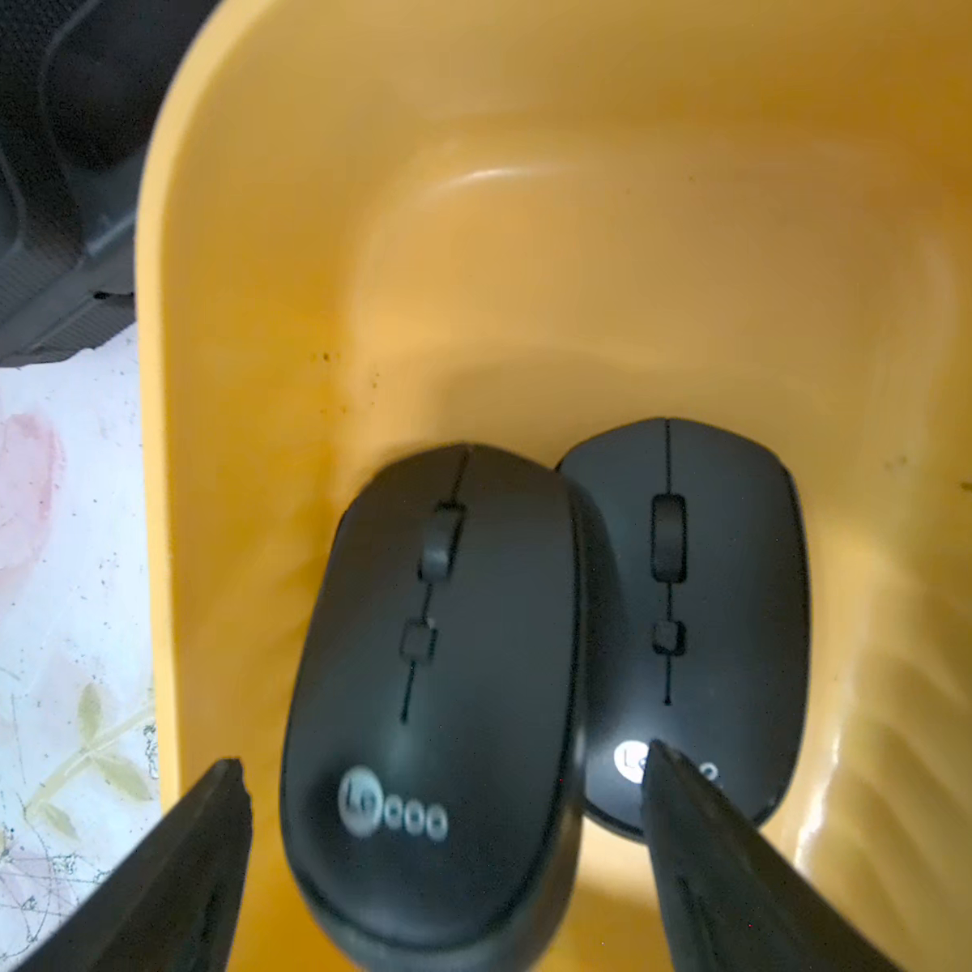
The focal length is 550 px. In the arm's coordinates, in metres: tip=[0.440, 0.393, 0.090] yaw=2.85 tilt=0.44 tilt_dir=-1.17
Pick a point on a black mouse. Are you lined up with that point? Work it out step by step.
Black mouse: pixel (430, 754)
Where the gripper would land: (446, 787)
Gap right in the image ≈ -0.003 m
Gap up in the image ≈ 0.004 m
Image right, in the arm's axes = (cos(yaw), sin(yaw)) = (cos(2.85), sin(2.85)) = (-0.958, 0.287)
Image up, in the arm's axes = (-sin(yaw), cos(yaw)) = (-0.287, -0.958)
Move = gap right * image right + gap up * image up = -0.003 * (-0.958, 0.287) + 0.004 * (-0.287, -0.958) = (0.002, -0.005) m
Target = tip + move = (0.440, 0.393) + (0.002, -0.005) = (0.442, 0.388) m
Distance to move = sqrt(0.002^2 + (-0.005)^2) = 0.005 m
Lined up (within 0.02 m)? 0.005 < 0.02, so yes
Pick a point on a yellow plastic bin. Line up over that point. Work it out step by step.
Yellow plastic bin: pixel (857, 231)
Where the gripper would land: (446, 787)
Gap right in the image ≈ 0.072 m
Gap up in the image ≈ 0.097 m
Image right, in the arm's axes = (cos(yaw), sin(yaw)) = (cos(2.85), sin(2.85)) = (-0.958, 0.287)
Image up, in the arm's axes = (-sin(yaw), cos(yaw)) = (-0.287, -0.958)
Move = gap right * image right + gap up * image up = 0.072 * (-0.958, 0.287) + 0.097 * (-0.287, -0.958) = (-0.097, -0.072) m
Target = tip + move = (0.440, 0.393) + (-0.097, -0.072) = (0.343, 0.321) m
Distance to move = sqrt((-0.097)^2 + (-0.072)^2) = 0.121 m
Lined up already (within 0.02 m)? 0.121 >= 0.02, so no
